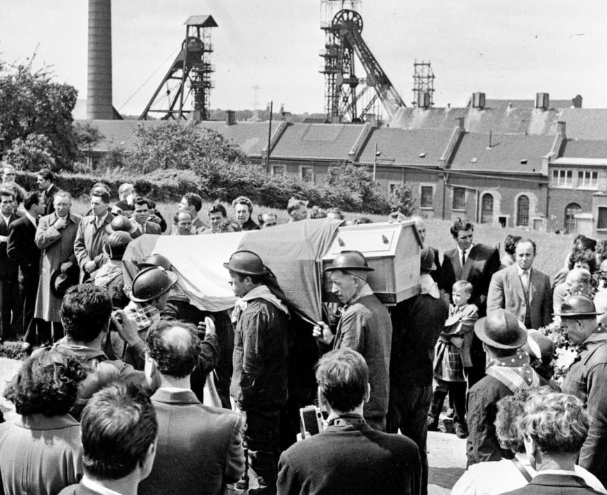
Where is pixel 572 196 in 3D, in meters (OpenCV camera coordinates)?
(20.55, -3.88, 60.60)

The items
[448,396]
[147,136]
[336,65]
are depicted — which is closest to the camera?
[448,396]

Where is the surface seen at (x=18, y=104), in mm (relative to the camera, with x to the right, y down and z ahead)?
(-12442, -6251, 34586)

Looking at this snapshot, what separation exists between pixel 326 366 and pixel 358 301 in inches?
68.8

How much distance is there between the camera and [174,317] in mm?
5750

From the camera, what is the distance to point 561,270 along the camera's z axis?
8.52m

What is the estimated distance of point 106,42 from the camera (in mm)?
71589

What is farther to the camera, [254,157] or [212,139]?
[254,157]

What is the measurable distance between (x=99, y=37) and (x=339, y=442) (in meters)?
72.7

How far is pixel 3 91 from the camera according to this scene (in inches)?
1325

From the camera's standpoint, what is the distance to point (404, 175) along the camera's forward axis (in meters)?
66.3

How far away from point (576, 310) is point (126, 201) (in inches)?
257

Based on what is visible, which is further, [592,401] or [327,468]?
[592,401]

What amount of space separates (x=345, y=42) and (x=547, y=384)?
72.6 m

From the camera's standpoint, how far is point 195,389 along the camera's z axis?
5603 mm

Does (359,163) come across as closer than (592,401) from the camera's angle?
No

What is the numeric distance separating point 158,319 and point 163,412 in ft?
5.96

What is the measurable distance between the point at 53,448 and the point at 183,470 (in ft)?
1.86

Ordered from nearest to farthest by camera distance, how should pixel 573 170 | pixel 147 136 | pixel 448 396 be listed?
pixel 448 396 → pixel 147 136 → pixel 573 170

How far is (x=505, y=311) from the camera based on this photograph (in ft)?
15.0

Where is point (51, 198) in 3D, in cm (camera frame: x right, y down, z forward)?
(-310, -61, 975)

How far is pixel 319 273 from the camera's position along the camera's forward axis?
18.5ft

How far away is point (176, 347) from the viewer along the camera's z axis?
3.64 meters
